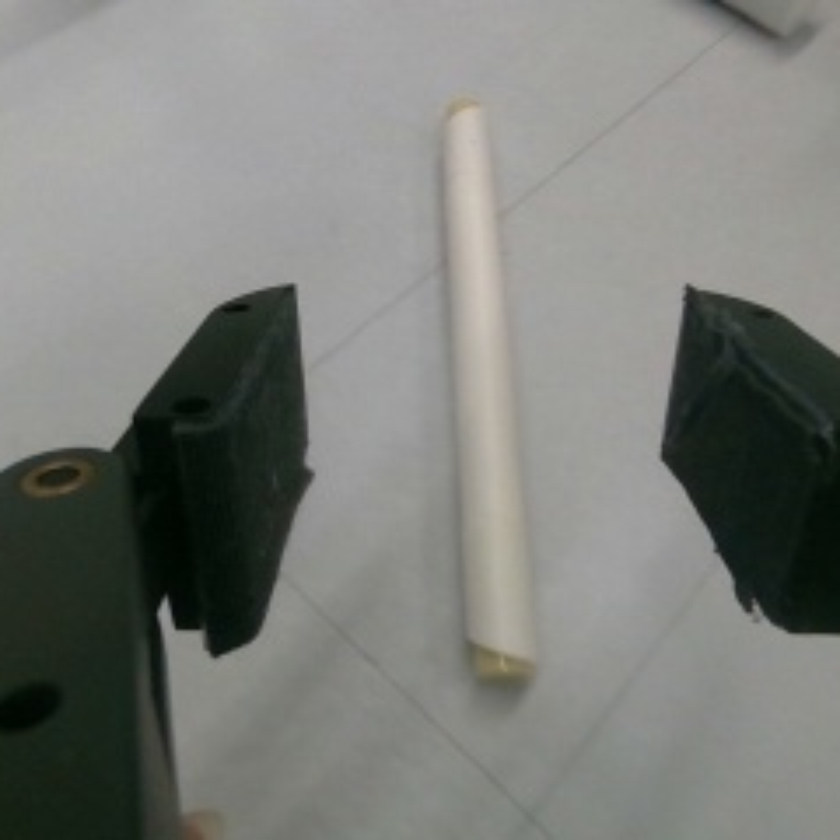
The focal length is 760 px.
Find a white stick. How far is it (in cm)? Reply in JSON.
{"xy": [484, 404], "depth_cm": 16.3}
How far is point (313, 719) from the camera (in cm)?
13.3
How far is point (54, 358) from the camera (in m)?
0.16
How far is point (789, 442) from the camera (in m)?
0.08
